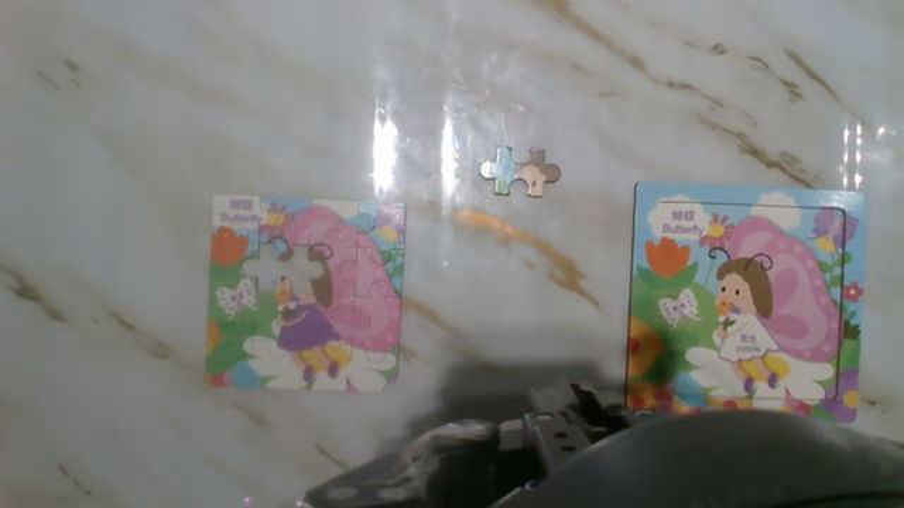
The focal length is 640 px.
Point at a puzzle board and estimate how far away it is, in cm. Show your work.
Position in the image: (305, 253)
Endpoints: (210, 289), (399, 299)
Apparent span = √((399 − 210)² + (299 − 289)²) = 189 px
Real span ≈ 11.9 cm
Depth = focal length × real span / apparent span = 640 × 11.9 / 189 = 40.3 cm
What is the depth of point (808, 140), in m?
0.412
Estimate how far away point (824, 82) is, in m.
0.412
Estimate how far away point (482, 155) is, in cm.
40.9
